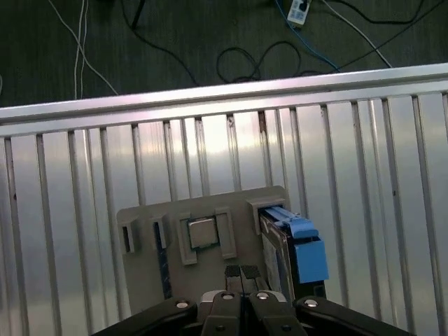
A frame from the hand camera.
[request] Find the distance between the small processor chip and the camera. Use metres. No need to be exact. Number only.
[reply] 0.33
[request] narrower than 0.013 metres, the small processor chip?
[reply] No.
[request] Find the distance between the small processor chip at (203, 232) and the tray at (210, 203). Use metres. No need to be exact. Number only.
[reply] 0.04
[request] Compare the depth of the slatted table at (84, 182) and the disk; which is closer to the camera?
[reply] disk
